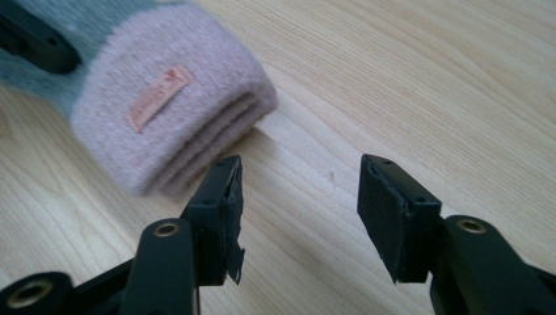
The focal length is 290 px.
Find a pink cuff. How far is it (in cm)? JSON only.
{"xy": [154, 155], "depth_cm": 11.3}
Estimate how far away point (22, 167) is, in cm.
15.4
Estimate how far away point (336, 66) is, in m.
0.189
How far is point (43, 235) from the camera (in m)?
0.140
